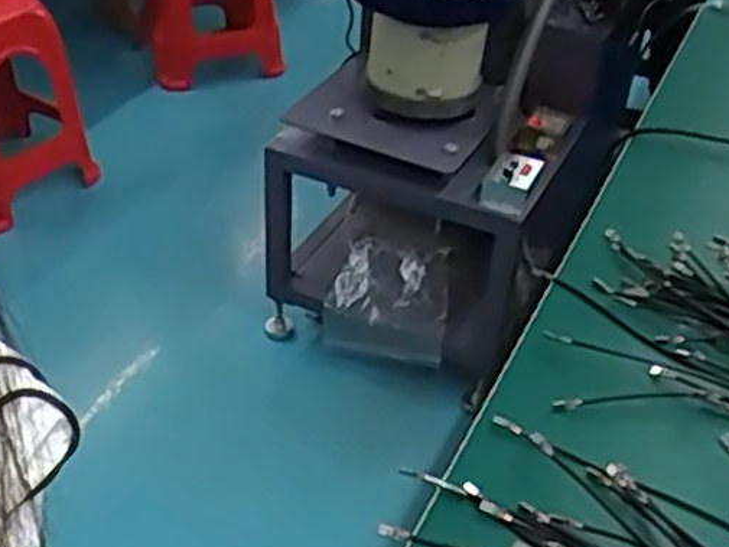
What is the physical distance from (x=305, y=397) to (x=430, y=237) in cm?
46.1

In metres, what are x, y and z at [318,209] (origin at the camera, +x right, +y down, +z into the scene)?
(-0.087, -0.119, 1.761)

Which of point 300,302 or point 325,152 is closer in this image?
point 325,152

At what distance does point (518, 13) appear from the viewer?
5.476 ft

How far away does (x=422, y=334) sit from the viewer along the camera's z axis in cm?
177.1

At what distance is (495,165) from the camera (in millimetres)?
1577

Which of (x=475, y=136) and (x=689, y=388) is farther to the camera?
(x=475, y=136)

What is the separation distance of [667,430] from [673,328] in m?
0.14

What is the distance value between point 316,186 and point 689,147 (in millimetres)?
739

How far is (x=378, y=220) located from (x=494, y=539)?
1.30 metres

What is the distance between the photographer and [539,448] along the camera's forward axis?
2.400 feet

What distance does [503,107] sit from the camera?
5.617 feet

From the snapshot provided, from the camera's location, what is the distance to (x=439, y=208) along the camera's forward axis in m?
1.59

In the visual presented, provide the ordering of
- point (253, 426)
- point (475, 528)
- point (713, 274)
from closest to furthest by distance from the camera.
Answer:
point (475, 528), point (713, 274), point (253, 426)

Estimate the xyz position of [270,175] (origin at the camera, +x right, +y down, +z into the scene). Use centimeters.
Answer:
(-17.5, -18.3, 174.1)

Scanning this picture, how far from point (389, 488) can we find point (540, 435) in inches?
45.86

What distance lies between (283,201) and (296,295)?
20.6 centimetres

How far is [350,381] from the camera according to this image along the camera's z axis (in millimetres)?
1909

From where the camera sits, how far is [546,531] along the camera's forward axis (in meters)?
0.68

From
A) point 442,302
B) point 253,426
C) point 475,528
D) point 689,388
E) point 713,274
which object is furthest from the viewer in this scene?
point 253,426

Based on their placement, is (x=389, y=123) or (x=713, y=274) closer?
(x=713, y=274)

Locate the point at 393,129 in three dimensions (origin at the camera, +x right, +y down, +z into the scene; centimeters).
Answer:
(5.0, -25.2, 164.8)

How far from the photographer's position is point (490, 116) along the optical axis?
166.8 centimetres
